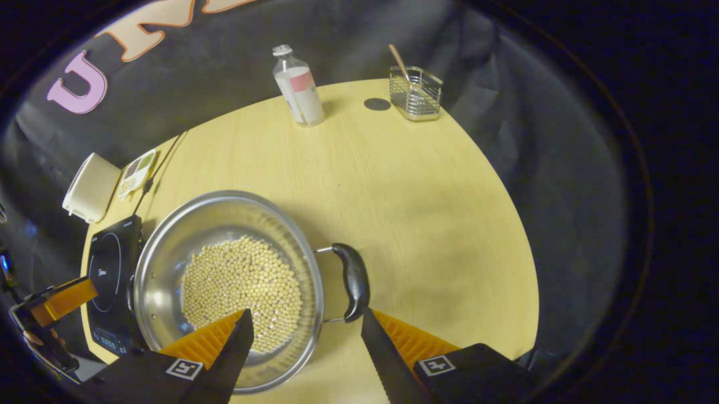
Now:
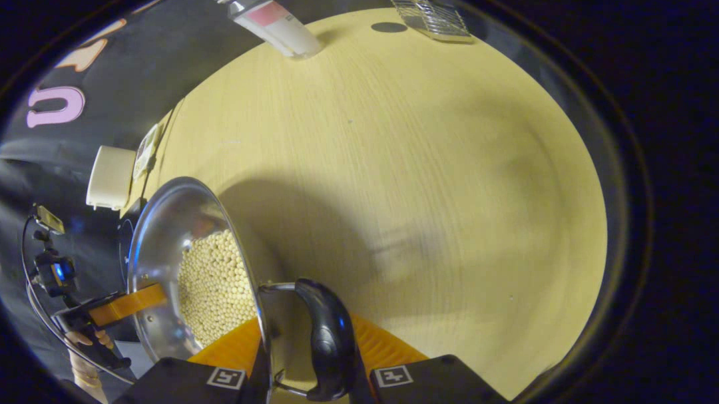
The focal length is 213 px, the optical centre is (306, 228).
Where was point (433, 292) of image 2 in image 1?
[395, 301]
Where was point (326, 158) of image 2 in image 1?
[320, 211]
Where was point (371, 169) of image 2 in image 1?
[352, 220]
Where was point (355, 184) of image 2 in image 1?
[340, 230]
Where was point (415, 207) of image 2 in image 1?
[379, 245]
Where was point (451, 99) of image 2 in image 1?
[410, 175]
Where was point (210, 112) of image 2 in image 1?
[217, 154]
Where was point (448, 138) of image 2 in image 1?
[404, 202]
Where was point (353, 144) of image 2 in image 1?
[341, 202]
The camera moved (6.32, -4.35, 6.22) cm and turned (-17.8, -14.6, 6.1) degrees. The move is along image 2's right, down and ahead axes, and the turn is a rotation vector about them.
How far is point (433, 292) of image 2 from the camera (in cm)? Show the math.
Same point in image 1: (395, 301)
Lens distortion: too large to triangulate
Estimated depth ≈ 14.2 cm
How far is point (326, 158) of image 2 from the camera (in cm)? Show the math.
Same point in image 1: (320, 211)
Lens distortion: too large to triangulate
Estimated depth ≈ 19.3 cm
